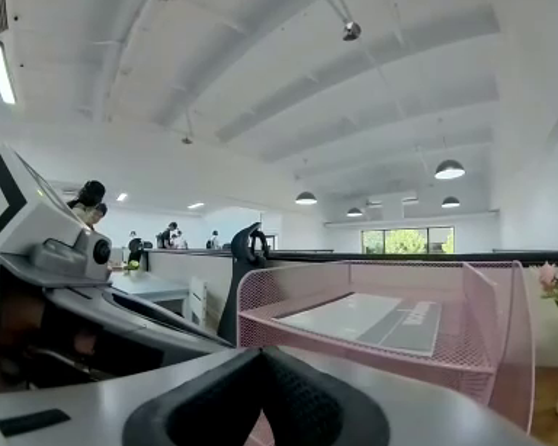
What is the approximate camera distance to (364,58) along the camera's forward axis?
2.658 m

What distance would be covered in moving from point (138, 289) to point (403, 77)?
4.186m

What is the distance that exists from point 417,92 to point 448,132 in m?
1.288

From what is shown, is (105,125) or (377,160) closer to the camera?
(105,125)

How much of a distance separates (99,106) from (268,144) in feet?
11.052

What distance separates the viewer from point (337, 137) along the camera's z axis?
4284 millimetres

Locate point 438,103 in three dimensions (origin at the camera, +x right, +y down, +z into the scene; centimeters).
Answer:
(276.3, -208.9, 317.1)

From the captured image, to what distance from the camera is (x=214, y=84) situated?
302.6 centimetres

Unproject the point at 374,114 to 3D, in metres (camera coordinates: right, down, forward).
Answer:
(1.764, -2.022, 3.741)

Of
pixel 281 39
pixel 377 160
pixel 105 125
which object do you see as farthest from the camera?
pixel 377 160

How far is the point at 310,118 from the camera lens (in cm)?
399.2

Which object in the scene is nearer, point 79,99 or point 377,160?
point 79,99

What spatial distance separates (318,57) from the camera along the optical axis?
2684 mm

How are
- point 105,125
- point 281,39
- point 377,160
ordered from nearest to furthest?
point 281,39 < point 105,125 < point 377,160

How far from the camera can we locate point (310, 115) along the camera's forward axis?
3915 millimetres

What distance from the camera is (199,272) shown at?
4.744 feet

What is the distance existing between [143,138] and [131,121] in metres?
0.409

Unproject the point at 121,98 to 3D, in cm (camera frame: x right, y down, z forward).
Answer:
(-247.6, -205.2, 280.3)

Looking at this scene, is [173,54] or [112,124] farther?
[112,124]

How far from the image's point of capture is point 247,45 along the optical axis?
2.322 meters

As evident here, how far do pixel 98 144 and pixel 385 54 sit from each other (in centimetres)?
497.4

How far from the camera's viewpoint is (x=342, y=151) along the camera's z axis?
4.862 m

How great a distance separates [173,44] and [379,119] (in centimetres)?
362.7
